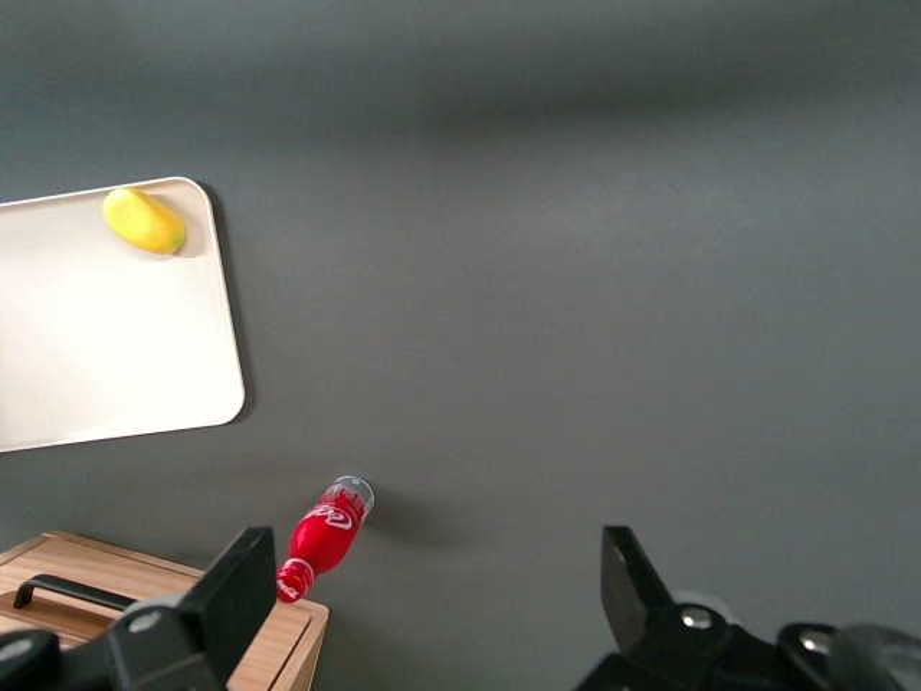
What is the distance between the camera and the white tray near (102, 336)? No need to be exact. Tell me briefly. The depth of the white tray near (102, 336) is 609 millimeters.
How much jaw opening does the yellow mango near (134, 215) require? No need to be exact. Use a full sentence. From the image, the width of the yellow mango near (134, 215) is estimated at 51 millimeters.
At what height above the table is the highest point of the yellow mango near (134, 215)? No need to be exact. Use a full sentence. Measured up from the table, the highest point of the yellow mango near (134, 215) is at 45 millimeters.
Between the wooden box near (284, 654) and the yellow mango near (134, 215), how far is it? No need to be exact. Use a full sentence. The wooden box near (284, 654) lies at a distance from the yellow mango near (134, 215) of about 466 millimeters.
